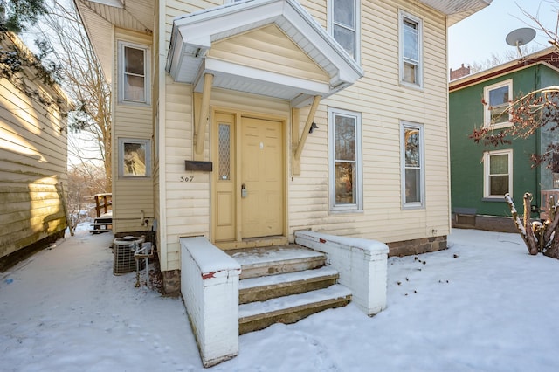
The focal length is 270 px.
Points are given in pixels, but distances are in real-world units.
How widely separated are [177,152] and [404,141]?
505cm

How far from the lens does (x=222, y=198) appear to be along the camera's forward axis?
171 inches

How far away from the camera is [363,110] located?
5762 mm

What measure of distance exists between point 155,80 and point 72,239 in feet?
20.9

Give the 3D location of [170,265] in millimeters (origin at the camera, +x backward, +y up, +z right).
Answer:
(-3859, -1123, -1527)

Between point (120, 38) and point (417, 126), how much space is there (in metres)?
8.09

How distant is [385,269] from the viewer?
3.42m

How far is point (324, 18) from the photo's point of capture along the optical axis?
5.29 m

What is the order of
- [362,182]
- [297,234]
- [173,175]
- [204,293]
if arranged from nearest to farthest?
[204,293], [173,175], [297,234], [362,182]

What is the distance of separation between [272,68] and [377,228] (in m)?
3.96

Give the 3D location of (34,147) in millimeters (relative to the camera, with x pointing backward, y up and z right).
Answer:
(-6758, 956, -6026)

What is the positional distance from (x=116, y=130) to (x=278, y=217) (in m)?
5.70

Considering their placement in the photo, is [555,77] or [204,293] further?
[555,77]

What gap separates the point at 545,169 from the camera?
8.80 m

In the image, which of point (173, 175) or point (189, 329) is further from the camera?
point (173, 175)

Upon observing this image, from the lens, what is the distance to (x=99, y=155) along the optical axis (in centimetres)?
1513

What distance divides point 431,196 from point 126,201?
8.06 m

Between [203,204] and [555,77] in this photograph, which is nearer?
[203,204]

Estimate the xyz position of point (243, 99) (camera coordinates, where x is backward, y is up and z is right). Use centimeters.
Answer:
(-443, 139, -58)

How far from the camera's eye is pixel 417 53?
668 centimetres

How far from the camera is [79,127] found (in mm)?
5945

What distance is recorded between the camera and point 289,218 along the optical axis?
476cm

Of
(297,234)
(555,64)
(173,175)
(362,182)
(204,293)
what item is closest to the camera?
(204,293)
